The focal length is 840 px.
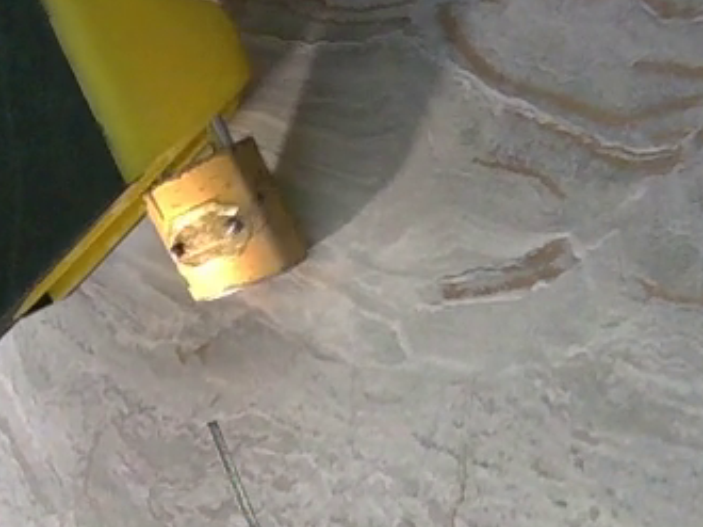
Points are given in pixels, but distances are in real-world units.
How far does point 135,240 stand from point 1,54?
9.1 centimetres

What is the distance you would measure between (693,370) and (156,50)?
9.4cm

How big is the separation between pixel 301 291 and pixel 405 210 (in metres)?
0.03

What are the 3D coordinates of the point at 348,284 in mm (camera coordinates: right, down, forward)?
(-1, 4, 158)

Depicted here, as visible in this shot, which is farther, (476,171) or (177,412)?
(177,412)

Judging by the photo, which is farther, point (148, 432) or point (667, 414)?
point (148, 432)

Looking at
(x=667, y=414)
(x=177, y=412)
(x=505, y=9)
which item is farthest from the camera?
(x=177, y=412)

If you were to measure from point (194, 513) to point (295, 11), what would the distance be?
11.0cm

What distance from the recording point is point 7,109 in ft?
0.39

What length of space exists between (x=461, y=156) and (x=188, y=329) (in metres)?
0.08

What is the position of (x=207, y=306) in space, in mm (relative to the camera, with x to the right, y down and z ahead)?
(-32, 10, 185)

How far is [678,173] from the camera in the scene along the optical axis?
119 mm

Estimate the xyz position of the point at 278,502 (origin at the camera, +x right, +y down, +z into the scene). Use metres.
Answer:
(-0.015, 0.047, 0.162)

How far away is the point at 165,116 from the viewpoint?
13.3 centimetres

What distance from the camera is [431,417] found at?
0.14 m

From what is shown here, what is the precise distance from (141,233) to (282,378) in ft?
0.21

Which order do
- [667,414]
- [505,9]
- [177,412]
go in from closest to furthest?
[667,414] → [505,9] → [177,412]

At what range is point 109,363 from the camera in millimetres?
209

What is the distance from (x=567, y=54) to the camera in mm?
133

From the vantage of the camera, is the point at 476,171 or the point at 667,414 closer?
the point at 667,414

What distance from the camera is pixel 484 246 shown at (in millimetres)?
138

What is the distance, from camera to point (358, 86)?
0.530ft

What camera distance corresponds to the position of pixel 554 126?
0.13 metres
